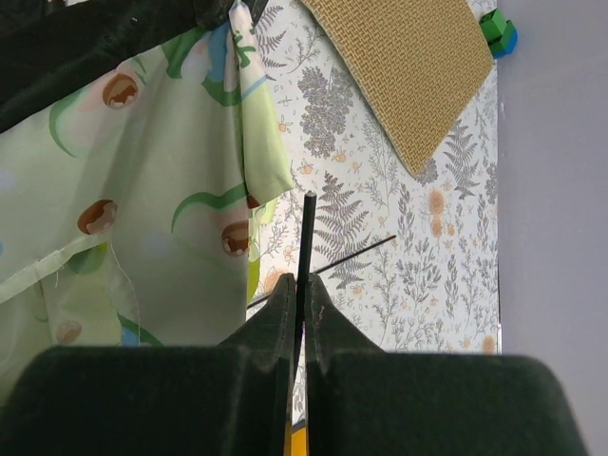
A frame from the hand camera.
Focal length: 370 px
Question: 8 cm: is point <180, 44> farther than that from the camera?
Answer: Yep

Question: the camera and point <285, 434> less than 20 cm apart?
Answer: Yep

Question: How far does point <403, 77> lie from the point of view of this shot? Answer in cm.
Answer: Around 55.7 cm

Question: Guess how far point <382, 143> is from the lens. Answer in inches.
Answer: Around 21.6 in

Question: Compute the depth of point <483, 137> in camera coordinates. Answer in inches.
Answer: Around 27.0 in

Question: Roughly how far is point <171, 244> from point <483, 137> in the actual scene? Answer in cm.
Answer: Around 68.7 cm

